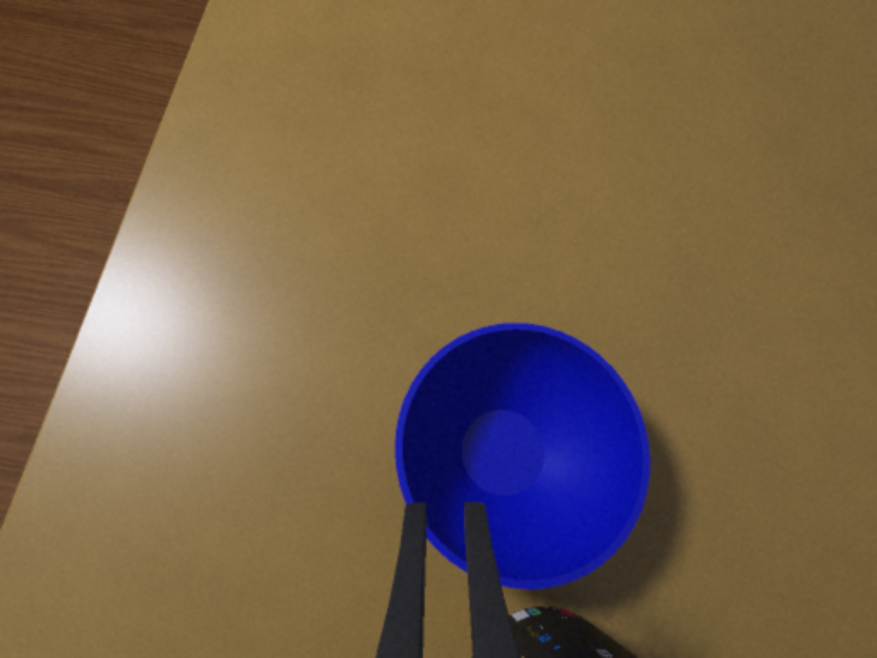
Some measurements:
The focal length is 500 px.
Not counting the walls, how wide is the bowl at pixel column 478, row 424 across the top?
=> 9 centimeters
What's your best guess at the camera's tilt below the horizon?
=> 72 deg
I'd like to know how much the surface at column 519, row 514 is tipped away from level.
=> 44 deg
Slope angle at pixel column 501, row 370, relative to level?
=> 50 deg
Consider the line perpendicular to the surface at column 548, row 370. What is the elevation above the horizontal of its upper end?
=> 36 deg
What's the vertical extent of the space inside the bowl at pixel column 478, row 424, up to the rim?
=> 4 centimeters
